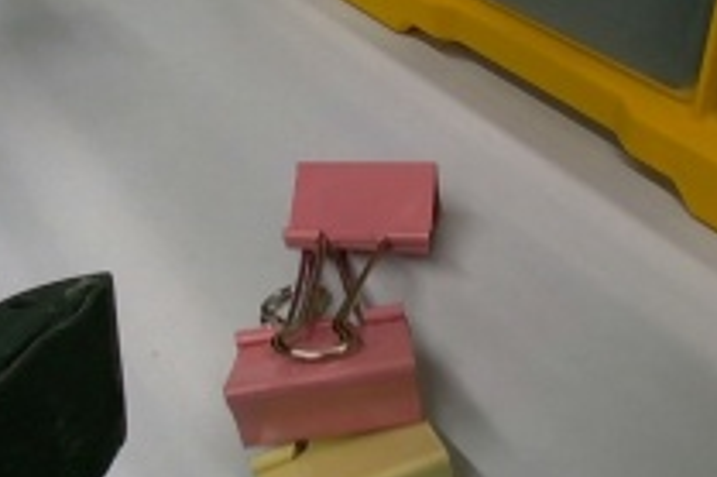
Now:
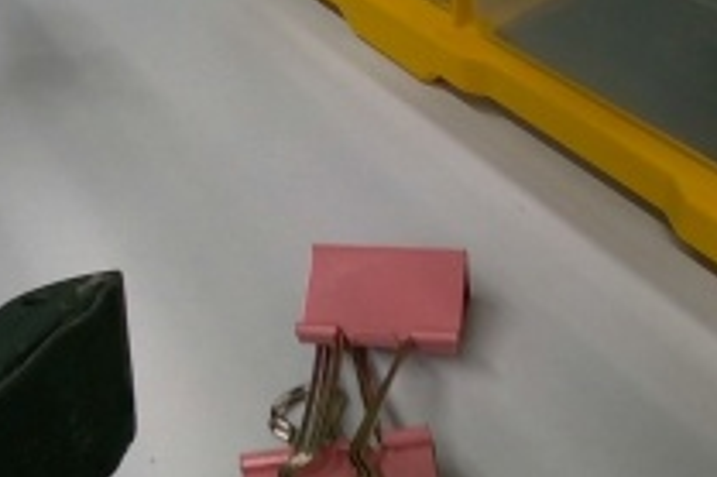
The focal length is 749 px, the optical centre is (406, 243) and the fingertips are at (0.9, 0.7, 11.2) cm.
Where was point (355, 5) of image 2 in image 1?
out of view
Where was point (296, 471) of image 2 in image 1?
[288, 337]
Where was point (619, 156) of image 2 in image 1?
[574, 84]
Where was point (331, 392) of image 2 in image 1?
[314, 288]
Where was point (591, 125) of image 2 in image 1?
[549, 58]
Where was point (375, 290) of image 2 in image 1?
[354, 199]
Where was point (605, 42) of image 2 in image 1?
out of view
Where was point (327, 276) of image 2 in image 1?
[310, 189]
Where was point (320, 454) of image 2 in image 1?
[307, 327]
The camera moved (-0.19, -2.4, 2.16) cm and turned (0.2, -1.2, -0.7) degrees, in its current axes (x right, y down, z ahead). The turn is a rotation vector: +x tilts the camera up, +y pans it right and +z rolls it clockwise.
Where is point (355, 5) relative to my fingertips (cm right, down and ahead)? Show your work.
In image 1: out of view, so can't triangulate
Depth: about 29.1 cm
Right of the camera = (x - centre x) * depth / focal length = (355 - 406) * 29.1 / 749 = -2.0 cm
Down from the camera = (y - centre y) * depth / focal length = (5 - 243) * 29.1 / 749 = -9.2 cm
From the fingertips = (right, down, depth) - fingertips = (-2.0, -9.2, 29.1) - (0.9, 0.7, 11.2) = (-2.9, -9.9, 17.9) cm
Is that point where the fingertips would close? no
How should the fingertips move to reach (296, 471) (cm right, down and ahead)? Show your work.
In image 1: (288, 337)
Lens distortion: small
With the camera's turn undone = (288, 337) rotated by (-0.2, 1.2, 0.7) degrees = (303, 338)
Parallax in y = 338 - 471 = -133 px
Pixels from centre = 338 - 243 = 95 px
Depth = (focal length * move down - pixels from centre * move ahead) / parallax = (749 * (-2.4) - 95 * 2.16) / (-133) = (-1797.6 - 205.2) / (-133) = -2002.8 / (-133) = 15.1 cm
Right of the camera = (x - centre x) * depth / focal length = (296 - 406) * 15.1 / 749 = -2.2 cm
Down from the camera = (y - centre y) * depth / focal length = (471 - 243) * 15.1 / 749 = 4.6 cm
From the fingertips = (right, down, depth) - fingertips = (-2.2, 4.6, 15.1) - (0.9, 0.7, 11.2) = (-3.1, 3.9, 3.9) cm
Is that point where the fingertips would close? no
